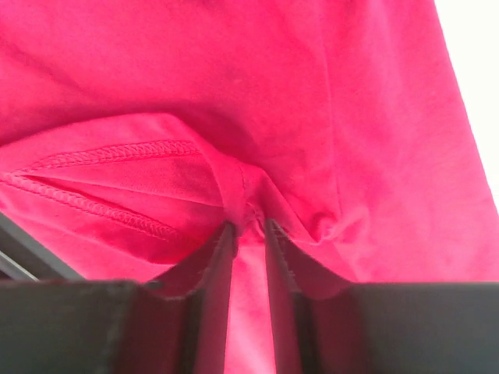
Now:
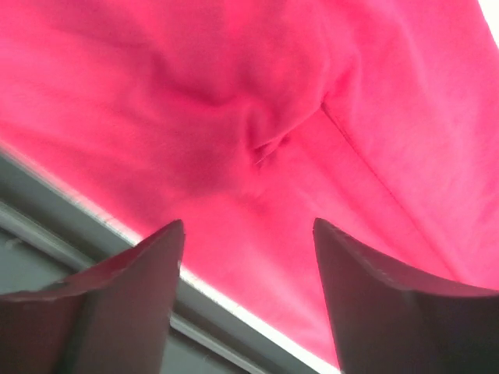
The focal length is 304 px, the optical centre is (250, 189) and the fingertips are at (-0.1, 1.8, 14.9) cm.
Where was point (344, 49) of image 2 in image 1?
[354, 206]
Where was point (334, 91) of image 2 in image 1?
[341, 237]
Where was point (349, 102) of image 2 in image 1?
[355, 246]
